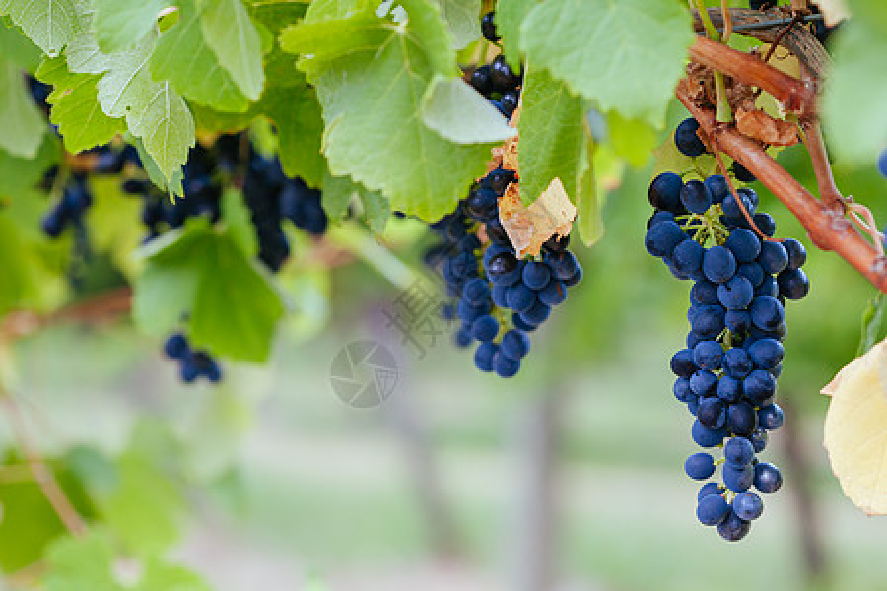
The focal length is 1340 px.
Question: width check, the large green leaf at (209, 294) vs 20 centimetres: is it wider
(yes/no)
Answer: no

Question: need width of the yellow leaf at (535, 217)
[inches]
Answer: roughly 1.3 inches

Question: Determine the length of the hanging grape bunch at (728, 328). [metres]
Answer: Around 0.189 metres, longest side.

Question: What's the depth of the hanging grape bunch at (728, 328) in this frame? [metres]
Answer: 0.606 metres.

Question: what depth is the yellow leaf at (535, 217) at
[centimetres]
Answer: It's roughly 64.0 centimetres from the lens.

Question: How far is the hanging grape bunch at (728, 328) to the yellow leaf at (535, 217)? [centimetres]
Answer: About 10.5 centimetres.

